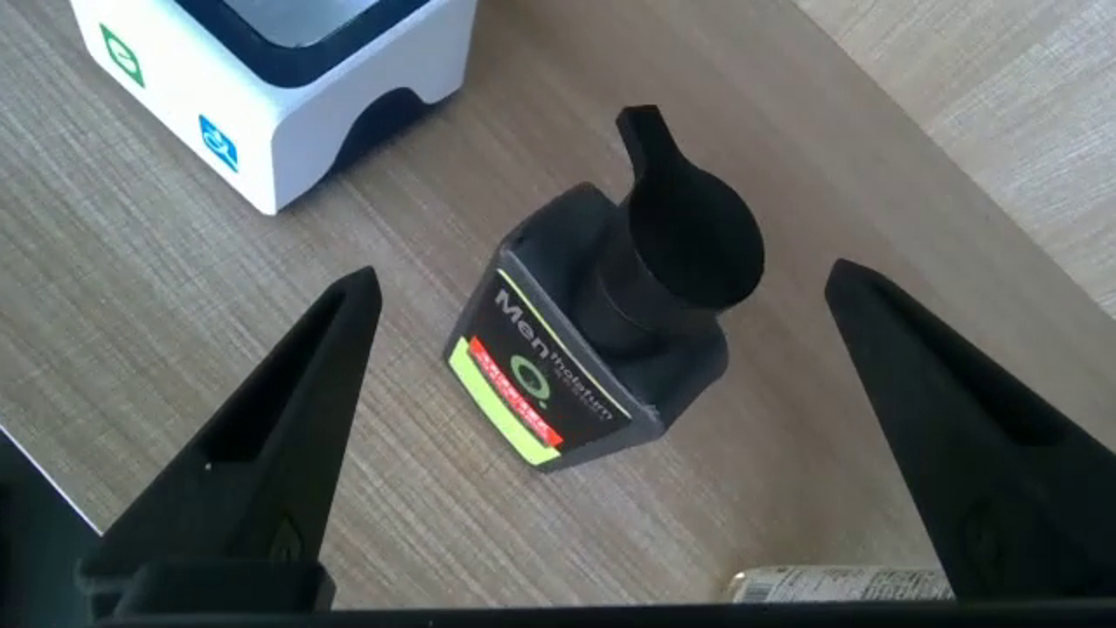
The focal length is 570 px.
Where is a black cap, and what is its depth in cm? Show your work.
Position in the image: (675, 271)
Opposite edges: (611, 225), (762, 260)
Size in the image = √((762 − 611)² + (260 − 225)²) = 155 px
Physical size ≈ 3.1 cm
Depth = focal length × physical size ÷ size in the image = 570 × 3.1 ÷ 155 = 11.4 cm
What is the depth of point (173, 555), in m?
0.061
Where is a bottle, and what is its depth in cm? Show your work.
Position in the image: (625, 375)
Opposite edges: (524, 221), (703, 388)
Size in the image = √((703 − 524)² + (388 − 221)²) = 245 px
Physical size ≈ 6.0 cm
Depth = focal length × physical size ÷ size in the image = 570 × 6.0 ÷ 245 = 14.0 cm
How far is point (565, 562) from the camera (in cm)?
20.1
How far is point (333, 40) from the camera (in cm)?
18.5
